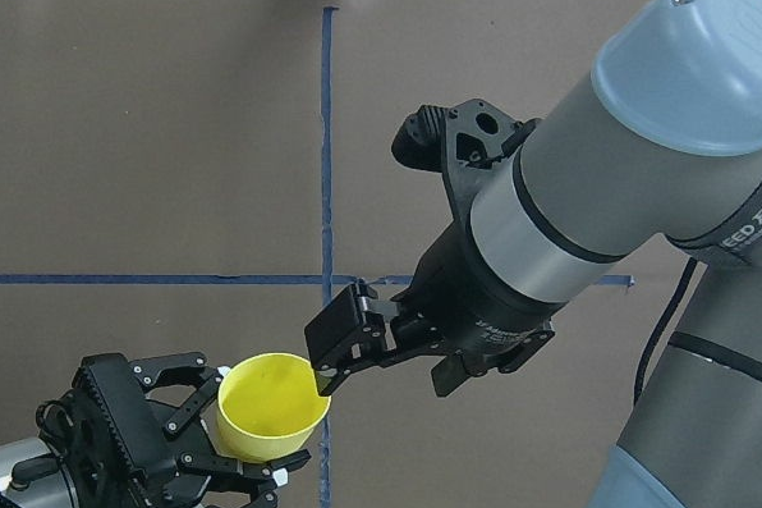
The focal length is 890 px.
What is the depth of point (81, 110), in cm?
96.9
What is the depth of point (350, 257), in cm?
90.3
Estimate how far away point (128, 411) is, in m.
0.51
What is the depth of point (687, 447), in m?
0.40
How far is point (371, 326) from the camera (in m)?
0.50
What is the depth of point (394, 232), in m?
0.92
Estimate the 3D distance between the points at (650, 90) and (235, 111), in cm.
68.9
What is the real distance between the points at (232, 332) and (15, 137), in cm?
32.6
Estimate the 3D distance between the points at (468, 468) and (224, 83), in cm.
50.0
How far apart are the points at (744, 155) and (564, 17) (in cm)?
74.0
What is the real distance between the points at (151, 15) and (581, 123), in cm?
77.8
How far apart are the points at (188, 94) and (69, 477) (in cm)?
57.7
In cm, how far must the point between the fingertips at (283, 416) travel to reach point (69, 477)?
18.2
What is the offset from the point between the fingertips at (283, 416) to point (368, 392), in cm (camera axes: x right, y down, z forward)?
6.9, -1.7, 18.3
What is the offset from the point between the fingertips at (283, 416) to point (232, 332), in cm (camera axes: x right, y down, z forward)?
-6.5, -7.6, 20.5
